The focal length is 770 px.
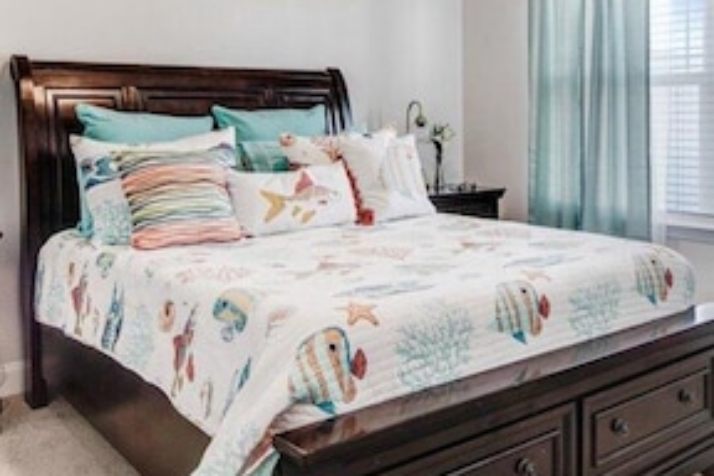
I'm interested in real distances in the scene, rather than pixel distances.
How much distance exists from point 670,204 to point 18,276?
3052 mm

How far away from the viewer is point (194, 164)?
2.89 meters

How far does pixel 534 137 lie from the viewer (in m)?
4.28

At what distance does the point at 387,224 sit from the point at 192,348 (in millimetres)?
1305

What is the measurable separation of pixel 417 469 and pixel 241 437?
39 cm

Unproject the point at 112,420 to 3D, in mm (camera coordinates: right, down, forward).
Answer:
(-802, 586, 2682)

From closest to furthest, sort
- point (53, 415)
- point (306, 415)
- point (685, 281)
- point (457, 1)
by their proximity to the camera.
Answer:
1. point (306, 415)
2. point (685, 281)
3. point (53, 415)
4. point (457, 1)

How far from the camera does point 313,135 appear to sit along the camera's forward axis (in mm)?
3691

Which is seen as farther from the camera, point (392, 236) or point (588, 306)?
point (392, 236)

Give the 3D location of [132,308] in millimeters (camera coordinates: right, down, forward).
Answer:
(-677, 203, 2415)

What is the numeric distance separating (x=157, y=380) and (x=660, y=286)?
1552 mm

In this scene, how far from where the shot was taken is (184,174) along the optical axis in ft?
9.31

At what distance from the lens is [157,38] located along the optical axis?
366 centimetres

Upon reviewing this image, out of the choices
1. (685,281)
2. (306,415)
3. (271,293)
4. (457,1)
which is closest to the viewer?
(306,415)

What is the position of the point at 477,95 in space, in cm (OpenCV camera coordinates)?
(76, -90, 474)

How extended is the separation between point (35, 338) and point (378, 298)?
6.35ft

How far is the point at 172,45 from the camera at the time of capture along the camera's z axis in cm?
370

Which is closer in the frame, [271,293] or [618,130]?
[271,293]

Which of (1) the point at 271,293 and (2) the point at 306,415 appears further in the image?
(1) the point at 271,293

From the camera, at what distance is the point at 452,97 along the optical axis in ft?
15.7

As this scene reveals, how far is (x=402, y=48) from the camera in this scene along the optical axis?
14.8ft

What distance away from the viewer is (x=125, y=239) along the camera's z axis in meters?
2.79

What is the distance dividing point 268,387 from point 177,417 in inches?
22.9
